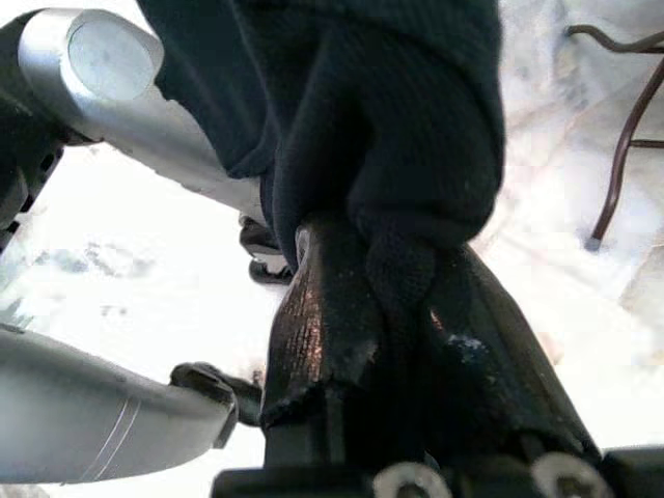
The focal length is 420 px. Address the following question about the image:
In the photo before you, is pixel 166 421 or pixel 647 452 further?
pixel 166 421

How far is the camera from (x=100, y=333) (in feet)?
2.758

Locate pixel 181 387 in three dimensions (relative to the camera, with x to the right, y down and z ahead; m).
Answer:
(-0.161, 0.151, 0.442)

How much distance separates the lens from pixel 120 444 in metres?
0.313

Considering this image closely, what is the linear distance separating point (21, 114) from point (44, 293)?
759 millimetres

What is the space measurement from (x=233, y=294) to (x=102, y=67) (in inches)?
24.28

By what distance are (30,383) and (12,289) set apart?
792mm

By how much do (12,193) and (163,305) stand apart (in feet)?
2.035

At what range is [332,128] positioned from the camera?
6.6 cm

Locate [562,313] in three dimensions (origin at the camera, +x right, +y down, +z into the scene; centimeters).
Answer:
(46.5, 13.9, 84.6)

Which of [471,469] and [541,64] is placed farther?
[541,64]

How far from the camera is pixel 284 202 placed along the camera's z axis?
0.283ft

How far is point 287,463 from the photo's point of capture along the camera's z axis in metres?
0.068

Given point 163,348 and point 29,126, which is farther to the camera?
point 163,348

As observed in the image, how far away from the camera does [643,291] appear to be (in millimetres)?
854

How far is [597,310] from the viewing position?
33.22 inches

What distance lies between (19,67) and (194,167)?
122mm

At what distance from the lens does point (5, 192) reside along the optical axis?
262 millimetres

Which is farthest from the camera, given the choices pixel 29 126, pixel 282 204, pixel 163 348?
pixel 163 348

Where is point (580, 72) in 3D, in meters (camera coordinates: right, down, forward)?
(0.538, -0.377, 0.907)

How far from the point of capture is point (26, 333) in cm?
28.8

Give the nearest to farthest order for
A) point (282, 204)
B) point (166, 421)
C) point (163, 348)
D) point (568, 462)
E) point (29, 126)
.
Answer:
1. point (568, 462)
2. point (282, 204)
3. point (29, 126)
4. point (166, 421)
5. point (163, 348)

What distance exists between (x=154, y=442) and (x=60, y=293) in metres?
0.686
